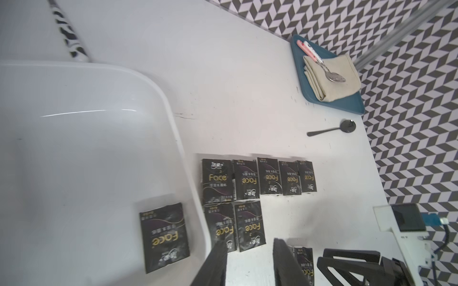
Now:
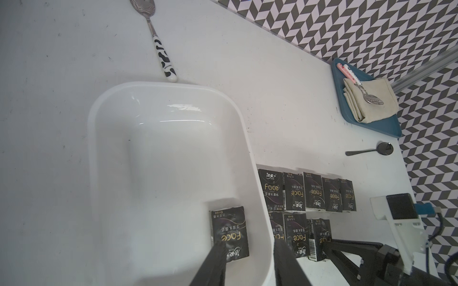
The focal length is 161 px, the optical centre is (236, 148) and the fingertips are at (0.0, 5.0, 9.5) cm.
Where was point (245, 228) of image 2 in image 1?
[184, 227]
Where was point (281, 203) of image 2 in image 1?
[230, 194]
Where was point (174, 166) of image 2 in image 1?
[89, 166]
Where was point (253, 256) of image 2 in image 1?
[194, 256]
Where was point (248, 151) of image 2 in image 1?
[175, 139]
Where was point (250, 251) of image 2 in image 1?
[191, 251]
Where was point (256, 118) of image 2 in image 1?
[201, 103]
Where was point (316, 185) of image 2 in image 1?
[272, 170]
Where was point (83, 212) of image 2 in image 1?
out of view
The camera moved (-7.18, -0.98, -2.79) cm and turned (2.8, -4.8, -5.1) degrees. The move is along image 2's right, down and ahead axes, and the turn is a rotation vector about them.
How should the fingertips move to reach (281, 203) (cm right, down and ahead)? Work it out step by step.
Match in image 1: (230, 194)
Lens distortion: small
With the camera's turn undone = (230, 194) rotated by (-2.8, 4.8, 5.1) degrees = (239, 202)
Disparity in x = 239 - 281 = -42 px
Pixels from centre = 239 - 236 = 3 px
Depth = (focal length × move right - pixels from centre × move ahead) / disparity = (161 × (-7.18) - 3 × (-2.79)) / (-42) = (-1155.98 - (-8.37)) / (-42) = -1147.61 / (-42) = 27.3 cm
Right of the camera ≈ 7.7 cm
Down from the camera ≈ 8.9 cm
From the fingertips = (right, down, depth) - fingertips = (7.7, 8.9, 27.3) - (0.0, 5.0, 9.5) = (7.7, 3.9, 17.8) cm
If I closed now, would that point be between the fingertips? no
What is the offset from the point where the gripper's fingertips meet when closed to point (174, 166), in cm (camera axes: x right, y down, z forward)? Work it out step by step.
Match in image 1: (89, 166)
Lens distortion: small
With the camera's turn undone = (89, 166) rotated by (-2.8, 4.8, 5.1) degrees = (110, 161)
Disparity in x = 110 - 174 = -64 px
Pixels from centre = 110 - 236 = -126 px
Depth = (focal length × move right - pixels from centre × move ahead) / disparity = (161 × (-7.18) - (-126) × (-2.79)) / (-64) = (-1155.98 - 351.54) / (-64) = -1507.52 / (-64) = 23.6 cm
Right of the camera = (x - centre x) × depth / focal length = (174 - 236) × 23.6 / 161 = -9.1 cm
Down from the camera = (y - centre y) × depth / focal length = (166 - 148) × 23.6 / 161 = 2.6 cm
From the fingertips = (right, down, depth) - fingertips = (-9.1, 2.6, 23.6) - (0.0, 5.0, 9.5) = (-9.1, -2.4, 14.1) cm
If I closed now, would that point be between the fingertips? no
